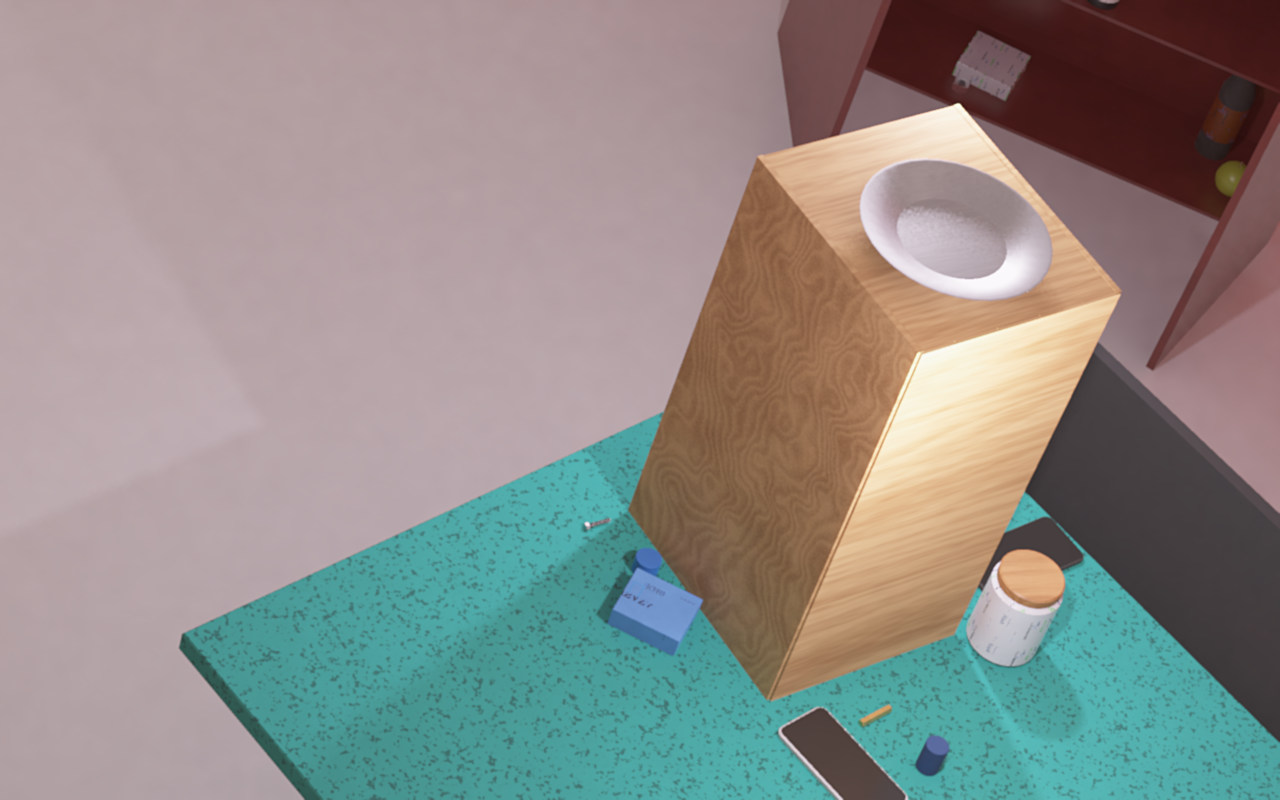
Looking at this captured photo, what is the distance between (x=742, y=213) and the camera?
144.28 inches

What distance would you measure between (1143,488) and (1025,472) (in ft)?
1.581

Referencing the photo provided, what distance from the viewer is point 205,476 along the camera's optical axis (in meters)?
4.758

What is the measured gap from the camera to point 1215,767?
13.023 ft

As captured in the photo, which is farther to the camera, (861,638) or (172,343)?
(172,343)

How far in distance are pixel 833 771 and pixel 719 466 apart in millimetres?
369

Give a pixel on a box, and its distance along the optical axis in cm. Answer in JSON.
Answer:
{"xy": [655, 612], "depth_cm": 388.2}

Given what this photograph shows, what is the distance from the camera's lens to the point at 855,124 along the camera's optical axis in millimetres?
5650

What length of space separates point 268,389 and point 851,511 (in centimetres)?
148.7

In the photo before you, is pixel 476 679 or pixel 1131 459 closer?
pixel 476 679

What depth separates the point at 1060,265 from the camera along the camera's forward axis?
3614 mm

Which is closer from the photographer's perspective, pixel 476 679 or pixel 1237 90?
pixel 476 679

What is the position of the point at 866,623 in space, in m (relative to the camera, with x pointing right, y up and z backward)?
(0.260, -0.257, -3.858)

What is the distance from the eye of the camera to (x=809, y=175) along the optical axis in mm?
3615

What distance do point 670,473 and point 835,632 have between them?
275 mm

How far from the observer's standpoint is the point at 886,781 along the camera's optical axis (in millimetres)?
3820

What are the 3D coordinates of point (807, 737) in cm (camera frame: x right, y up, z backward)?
(19.1, -38.5, -383.6)

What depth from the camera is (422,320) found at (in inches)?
199.94
